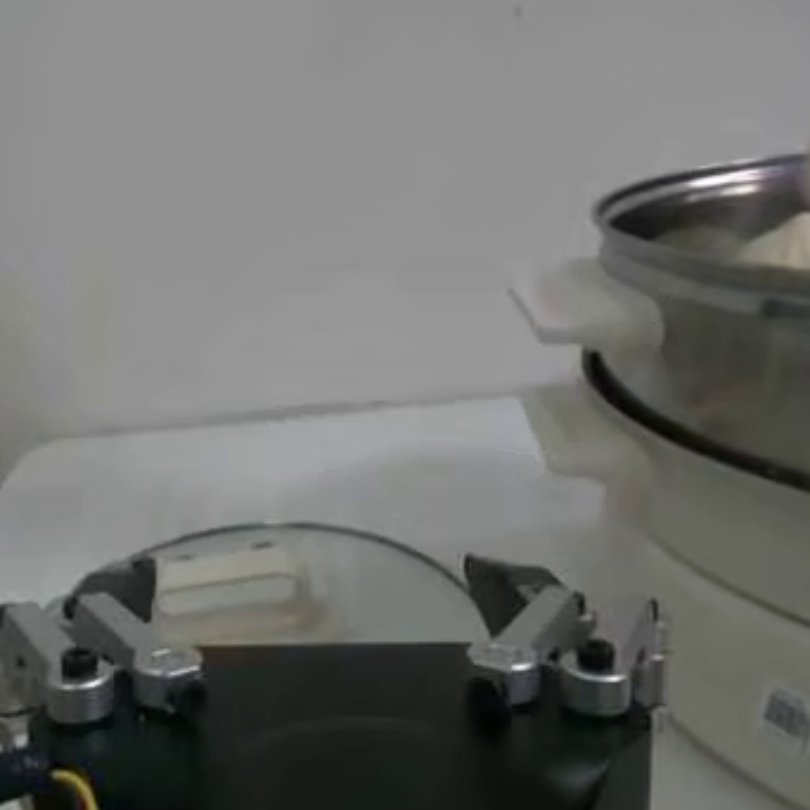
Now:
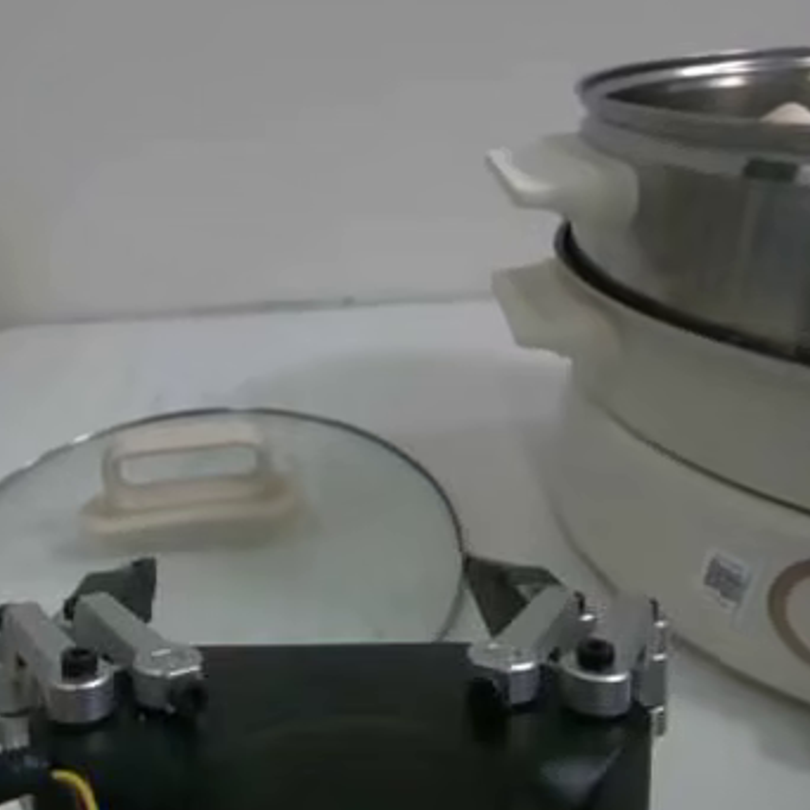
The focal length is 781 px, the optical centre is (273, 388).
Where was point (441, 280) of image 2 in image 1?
[469, 377]
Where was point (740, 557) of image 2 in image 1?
[801, 692]
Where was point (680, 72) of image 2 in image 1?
[695, 183]
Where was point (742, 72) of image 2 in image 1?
[756, 179]
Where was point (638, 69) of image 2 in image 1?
[653, 184]
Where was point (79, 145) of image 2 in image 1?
[109, 266]
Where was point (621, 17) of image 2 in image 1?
[628, 120]
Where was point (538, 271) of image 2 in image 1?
[569, 393]
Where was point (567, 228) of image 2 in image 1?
[593, 353]
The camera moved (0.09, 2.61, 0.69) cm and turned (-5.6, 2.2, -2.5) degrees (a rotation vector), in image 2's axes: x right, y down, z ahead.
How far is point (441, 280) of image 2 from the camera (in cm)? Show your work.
Same point in image 1: (469, 377)
Lens distortion: small
With the camera's turn undone = (469, 377) rotated by (5.6, -2.2, 2.5) degrees = (440, 309)
Disparity in y = 309 − 280 = 29 px
Pixels from centre = 309 − 388 = -79 px
Depth = (focal length × move down − pixels from centre × move ahead) / disparity = (781 × 2.61 − (-79) × 0.69) / 29 = (2038.41 − (-54.51)) / 29 = 2092.92 / 29 = 72.2 cm
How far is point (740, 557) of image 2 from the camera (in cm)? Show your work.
Same point in image 1: (801, 692)
Lens distortion: too large to triangulate
Depth by eye ≈ 28.2 cm
